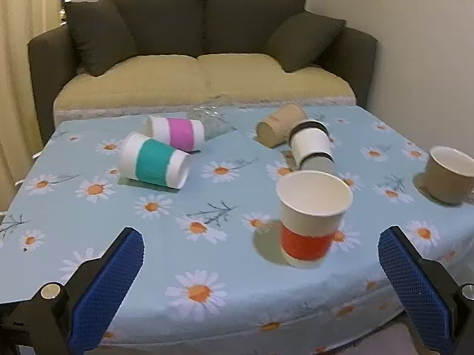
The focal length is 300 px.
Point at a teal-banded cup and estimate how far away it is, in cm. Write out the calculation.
Position in the image: (146, 159)
Edge pixels: (147, 183), (161, 142)
Size in the image = √((161 - 147)² + (183 - 142)²) = 43 px
Real size ≈ 6.1 cm
Distance = focal length · real size / size in the image = 300 · 6.1 / 43 = 42.6 cm
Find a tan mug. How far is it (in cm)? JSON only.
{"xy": [450, 179], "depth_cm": 39.1}
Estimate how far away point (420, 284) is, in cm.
7.5
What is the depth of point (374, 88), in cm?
115.6
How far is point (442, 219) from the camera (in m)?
0.388
